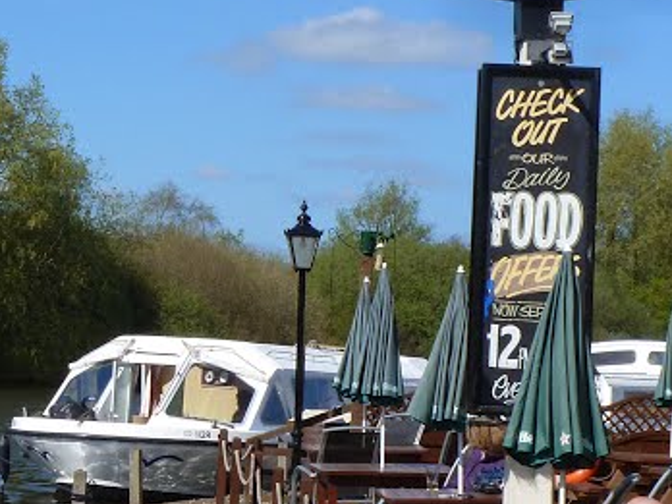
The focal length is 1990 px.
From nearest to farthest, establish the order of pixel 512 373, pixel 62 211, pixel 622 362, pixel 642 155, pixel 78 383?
pixel 512 373 → pixel 78 383 → pixel 622 362 → pixel 62 211 → pixel 642 155

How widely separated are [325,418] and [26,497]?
16.6ft

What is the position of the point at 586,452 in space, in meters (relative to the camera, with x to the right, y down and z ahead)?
(1.32, 1.07, 10.82)

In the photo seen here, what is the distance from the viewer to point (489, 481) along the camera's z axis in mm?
15086

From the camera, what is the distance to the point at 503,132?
571 inches

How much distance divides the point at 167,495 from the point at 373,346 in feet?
22.8

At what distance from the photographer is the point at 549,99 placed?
47.8ft

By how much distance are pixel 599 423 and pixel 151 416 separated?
63.9 ft

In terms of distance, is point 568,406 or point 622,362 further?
point 622,362

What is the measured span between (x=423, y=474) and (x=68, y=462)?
12.6 meters

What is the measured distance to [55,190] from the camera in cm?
6445

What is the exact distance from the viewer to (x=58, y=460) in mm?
29267

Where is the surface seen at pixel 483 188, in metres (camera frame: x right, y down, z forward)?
(1.04, -0.45, 14.40)

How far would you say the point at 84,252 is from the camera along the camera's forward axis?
67114 millimetres

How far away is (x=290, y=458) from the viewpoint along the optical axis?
22.7 metres

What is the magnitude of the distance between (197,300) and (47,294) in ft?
32.1

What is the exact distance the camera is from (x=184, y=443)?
95.7 feet

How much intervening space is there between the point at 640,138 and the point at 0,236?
2682 cm

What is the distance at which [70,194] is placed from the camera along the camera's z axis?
65.7m

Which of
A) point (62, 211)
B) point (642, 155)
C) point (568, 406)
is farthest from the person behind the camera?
point (642, 155)

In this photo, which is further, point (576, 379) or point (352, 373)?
point (352, 373)

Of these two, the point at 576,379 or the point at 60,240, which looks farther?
the point at 60,240

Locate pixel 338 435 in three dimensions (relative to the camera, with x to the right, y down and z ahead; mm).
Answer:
(31, 2032, 22138)
